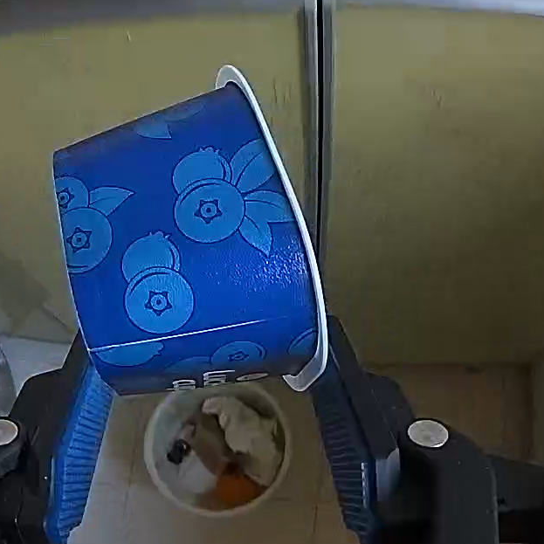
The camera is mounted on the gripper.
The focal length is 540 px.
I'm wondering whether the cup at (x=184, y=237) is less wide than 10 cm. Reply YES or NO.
YES
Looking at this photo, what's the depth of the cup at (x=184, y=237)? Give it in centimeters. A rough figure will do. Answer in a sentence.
I'd estimate 9 cm.
